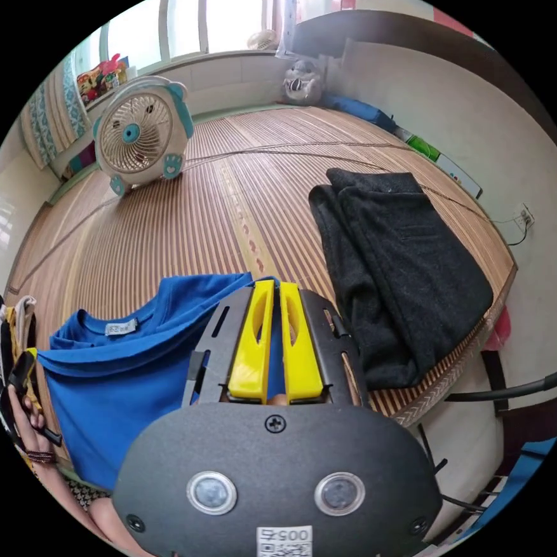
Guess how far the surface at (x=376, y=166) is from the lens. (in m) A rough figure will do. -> It's 0.40 metres away.
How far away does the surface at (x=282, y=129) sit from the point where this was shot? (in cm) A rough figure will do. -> 55 centimetres from the camera.
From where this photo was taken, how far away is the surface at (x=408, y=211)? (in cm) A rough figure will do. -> Depth: 26 centimetres.
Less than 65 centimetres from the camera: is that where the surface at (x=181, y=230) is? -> Yes
